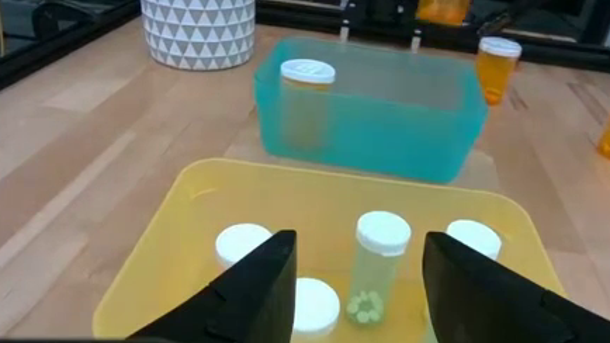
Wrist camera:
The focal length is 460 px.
What's the depth of the spot at pixel [2, 314] in this frame? [metres] Format: JSON
=> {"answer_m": 0.244}
The spot at pixel [187, 211] nearer to the lens than the spot at pixel [534, 159]? Format: JSON
=> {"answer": true}
What's the camera depth reading for the spot at pixel [194, 134]? [metres] Format: JSON
=> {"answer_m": 0.418}
Which one is more distant from the lens: the spot at pixel [471, 291] or the spot at pixel [380, 280]? Format: JSON
=> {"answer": "spot at pixel [380, 280]"}
Depth to the spot at pixel [108, 210], please. [metres] Format: JSON
=> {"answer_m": 0.320}
Using depth, how far is the spot at pixel [194, 134] from the spot at pixel [534, 159]? [metres] Format: JSON
=> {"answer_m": 0.321}
